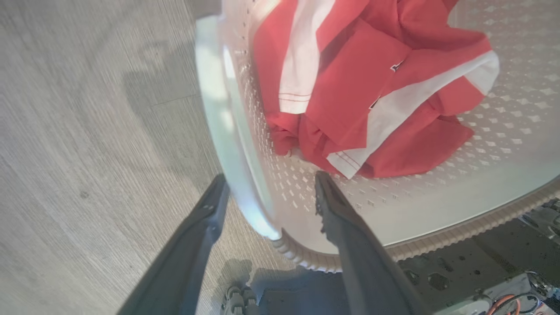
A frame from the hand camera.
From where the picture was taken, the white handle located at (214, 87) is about 3.1in away.
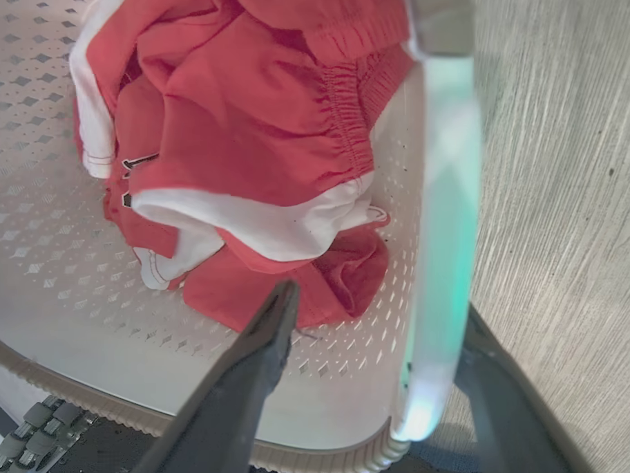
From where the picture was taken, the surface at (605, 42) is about 5.8in away.
